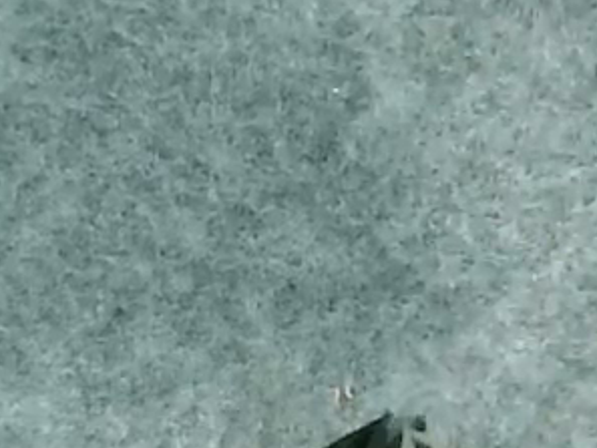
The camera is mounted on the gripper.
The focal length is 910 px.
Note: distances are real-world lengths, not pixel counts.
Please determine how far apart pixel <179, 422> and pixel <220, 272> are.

2.5 cm.

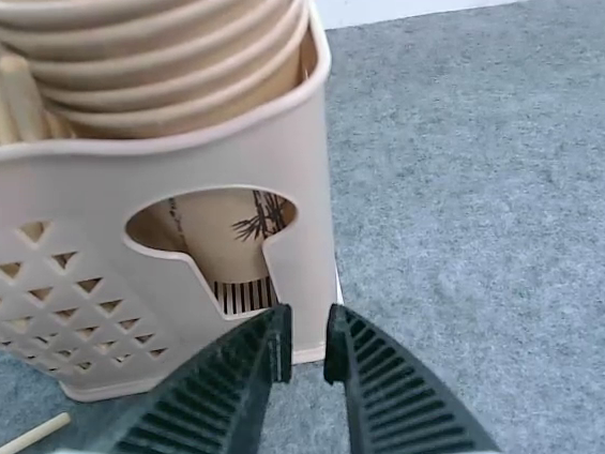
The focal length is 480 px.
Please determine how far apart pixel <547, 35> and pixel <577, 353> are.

30.2 cm.

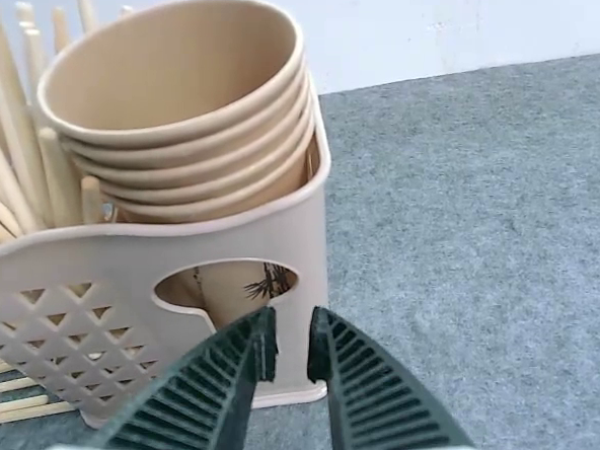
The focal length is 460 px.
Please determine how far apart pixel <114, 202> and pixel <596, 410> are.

24.6 cm.

